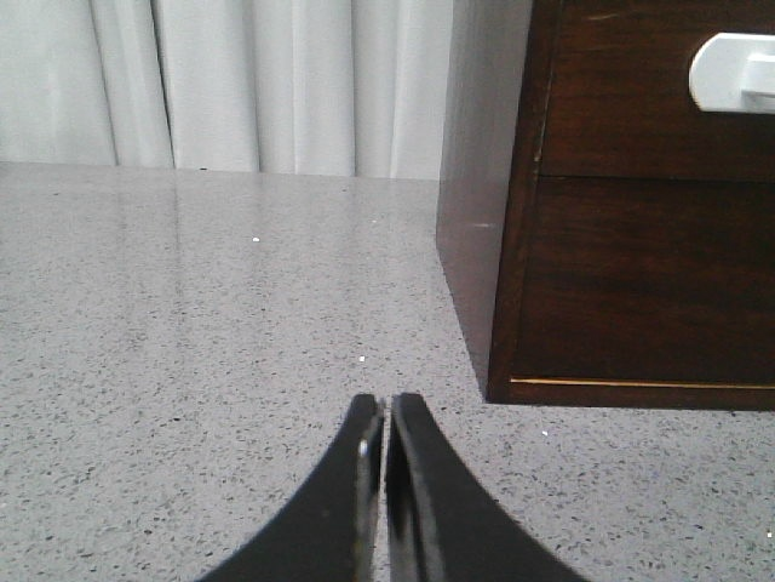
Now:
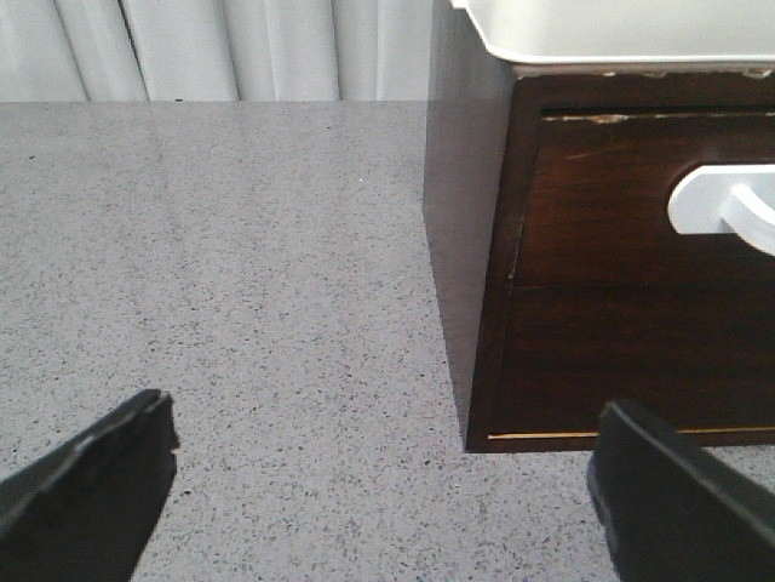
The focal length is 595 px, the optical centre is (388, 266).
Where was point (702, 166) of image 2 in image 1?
[719, 34]
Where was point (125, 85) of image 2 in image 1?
[154, 153]
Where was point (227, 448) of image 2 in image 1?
[224, 388]
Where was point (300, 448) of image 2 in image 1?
[305, 392]
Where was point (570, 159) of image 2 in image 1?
[594, 21]
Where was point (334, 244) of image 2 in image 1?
[346, 258]
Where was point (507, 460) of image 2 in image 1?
[532, 411]
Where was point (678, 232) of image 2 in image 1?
[701, 108]
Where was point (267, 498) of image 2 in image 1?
[265, 427]
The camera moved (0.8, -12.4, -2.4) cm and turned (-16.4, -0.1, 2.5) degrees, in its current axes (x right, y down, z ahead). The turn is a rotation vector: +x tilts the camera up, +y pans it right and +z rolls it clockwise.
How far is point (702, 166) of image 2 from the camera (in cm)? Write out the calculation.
Match in image 1: (719, 34)
Lens distortion: small
Corrected for the turn = (719, 34) rotated by (16.4, 0.1, -2.5) degrees = (764, -213)
Shift in y = -213 - 166 = -379 px
Pixels from centre = -213 - 266 = -479 px
Depth = (focal length × move down - pixels from centre × move ahead) / shift = (595 × (-12.4) - (-479) × (-2.4)) / (-379) = (-7378 - 1149.6) / (-379) = -8527.6 / (-379) = 22.5 cm
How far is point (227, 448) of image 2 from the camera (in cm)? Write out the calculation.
Match in image 1: (224, 388)
Lens distortion: small
Corrected for the turn = (224, 388) rotated by (16.4, 0.1, -2.5) degrees = (230, 223)
Shift in y = 223 - 448 = -225 px
Pixels from centre = 223 - 266 = -43 px
Depth = (focal length × move down - pixels from centre × move ahead) / shift = (595 × (-12.4) - (-43) × (-2.4)) / (-225) = (-7378 - 103.2) / (-225) = -7481.2 / (-225) = 33.2 cm
